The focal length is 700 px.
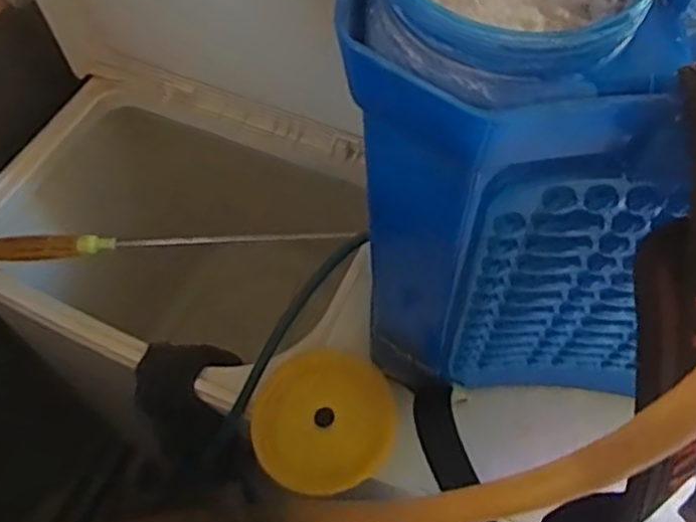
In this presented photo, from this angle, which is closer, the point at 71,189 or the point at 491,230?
the point at 491,230

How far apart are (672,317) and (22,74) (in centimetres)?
81.6

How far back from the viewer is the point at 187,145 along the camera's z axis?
3.360ft

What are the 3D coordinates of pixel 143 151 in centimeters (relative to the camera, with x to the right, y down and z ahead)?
(-27.7, -15.2, 99.2)

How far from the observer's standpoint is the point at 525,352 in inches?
21.73

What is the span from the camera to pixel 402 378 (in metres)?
0.62

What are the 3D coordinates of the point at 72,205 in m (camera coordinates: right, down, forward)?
(-0.343, -0.072, 0.930)

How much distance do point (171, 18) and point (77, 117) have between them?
7.00 inches

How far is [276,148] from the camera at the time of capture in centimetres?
90.7

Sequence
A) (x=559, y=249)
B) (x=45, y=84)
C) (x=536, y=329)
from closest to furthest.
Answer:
(x=559, y=249)
(x=536, y=329)
(x=45, y=84)

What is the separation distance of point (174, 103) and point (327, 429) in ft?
1.54

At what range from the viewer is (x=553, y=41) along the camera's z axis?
0.26 meters

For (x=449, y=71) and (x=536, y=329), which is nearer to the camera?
(x=449, y=71)

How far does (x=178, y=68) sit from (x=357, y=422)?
59.8 centimetres

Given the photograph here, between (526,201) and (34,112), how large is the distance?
738 millimetres

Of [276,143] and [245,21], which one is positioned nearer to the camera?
[276,143]

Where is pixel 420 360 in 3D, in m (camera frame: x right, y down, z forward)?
(0.064, 0.085, 0.604)

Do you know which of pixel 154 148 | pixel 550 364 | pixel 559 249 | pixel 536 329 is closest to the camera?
pixel 559 249

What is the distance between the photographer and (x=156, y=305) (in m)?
1.35

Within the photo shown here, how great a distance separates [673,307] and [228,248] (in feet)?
3.72

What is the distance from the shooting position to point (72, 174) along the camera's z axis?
92.9cm

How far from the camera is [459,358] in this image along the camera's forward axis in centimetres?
56.4

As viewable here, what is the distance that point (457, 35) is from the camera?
27.2 centimetres
